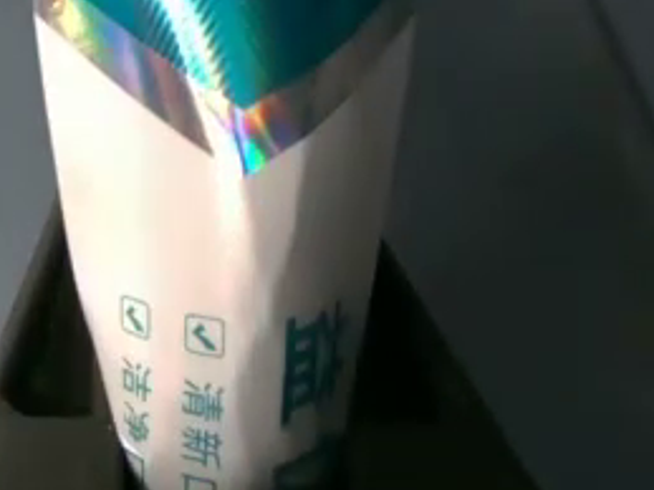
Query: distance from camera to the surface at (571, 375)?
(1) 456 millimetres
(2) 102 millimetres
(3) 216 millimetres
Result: (3) 216 millimetres
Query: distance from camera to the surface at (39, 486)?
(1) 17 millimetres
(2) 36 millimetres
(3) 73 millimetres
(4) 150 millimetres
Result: (3) 73 millimetres
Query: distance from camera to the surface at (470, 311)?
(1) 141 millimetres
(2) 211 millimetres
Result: (2) 211 millimetres
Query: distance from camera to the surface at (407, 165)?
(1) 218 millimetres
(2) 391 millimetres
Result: (1) 218 millimetres
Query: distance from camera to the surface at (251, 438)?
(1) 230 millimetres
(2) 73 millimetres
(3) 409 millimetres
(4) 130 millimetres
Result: (2) 73 millimetres
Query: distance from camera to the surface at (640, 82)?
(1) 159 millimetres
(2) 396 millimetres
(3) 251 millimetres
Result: (3) 251 millimetres
